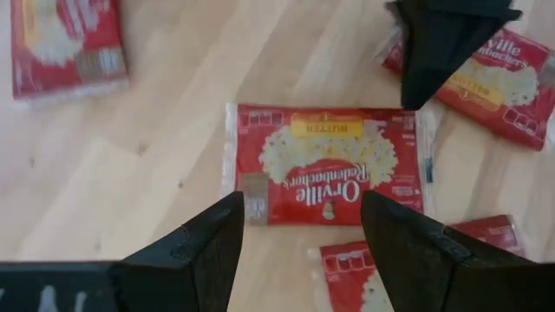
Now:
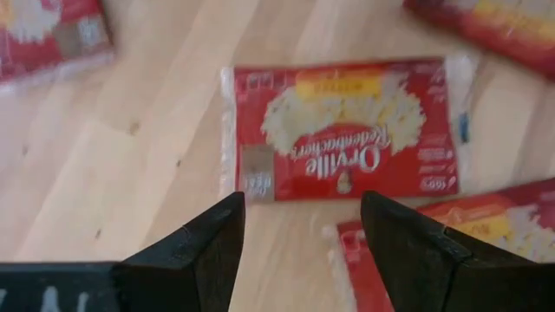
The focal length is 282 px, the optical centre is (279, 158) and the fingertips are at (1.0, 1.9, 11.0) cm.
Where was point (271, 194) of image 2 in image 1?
[264, 217]
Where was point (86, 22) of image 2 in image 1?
[106, 52]
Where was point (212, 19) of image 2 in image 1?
[220, 59]
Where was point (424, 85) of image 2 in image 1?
[398, 132]
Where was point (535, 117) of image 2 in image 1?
[485, 165]
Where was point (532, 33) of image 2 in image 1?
[482, 96]
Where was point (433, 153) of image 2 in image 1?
[403, 191]
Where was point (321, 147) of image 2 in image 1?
[309, 179]
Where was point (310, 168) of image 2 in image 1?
[300, 197]
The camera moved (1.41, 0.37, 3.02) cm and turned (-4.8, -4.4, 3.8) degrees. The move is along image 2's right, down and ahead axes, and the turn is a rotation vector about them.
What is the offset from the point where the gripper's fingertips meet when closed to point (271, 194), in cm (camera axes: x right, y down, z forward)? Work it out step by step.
Same point in image 1: (264, 217)
Lens distortion: small
Without the rotation = (264, 217) rotated by (4.8, 4.4, -3.8) degrees = (289, 193)
Parallax in x = 289 - 271 = 18 px
Pixels from centre = 289 - 279 = 10 px
Depth = (focal length * move right - pixels from centre * move ahead) / parallax = (282 * 1.41 - 10 * 3.02) / 18 = (397.62 - 30.2) / 18 = 367.42 / 18 = 20.4 cm
Right of the camera = (x - centre x) * depth / focal length = (271 - 279) * 20.4 / 282 = -0.6 cm
Down from the camera = (y - centre y) * depth / focal length = (194 - 158) * 20.4 / 282 = 2.6 cm
From the fingertips = (right, down, depth) - fingertips = (-0.6, 2.6, 20.4) - (1.0, 1.9, 11.0) = (-1.6, 0.7, 9.4) cm
Between the fingers? no
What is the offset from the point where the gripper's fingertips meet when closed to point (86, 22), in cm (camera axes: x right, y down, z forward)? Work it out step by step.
Same point in image 1: (106, 52)
Lens distortion: small
Without the rotation = (106, 52) rotated by (4.8, 4.4, -3.8) degrees = (122, 41)
Parallax in x = 122 - 86 = 36 px
Pixels from centre = 122 - 279 = -157 px
Depth = (focal length * move right - pixels from centre * move ahead) / parallax = (282 * 1.41 - (-157) * 3.02) / 36 = (397.62 - (-474.14)) / 36 = 871.76 / 36 = 24.2 cm
Right of the camera: about -16.9 cm
Down from the camera: about -11.8 cm
From the fingertips = (right, down, depth) - fingertips = (-16.9, -11.8, 24.2) - (1.0, 1.9, 11.0) = (-17.9, -13.7, 13.2) cm
Between the fingers? no
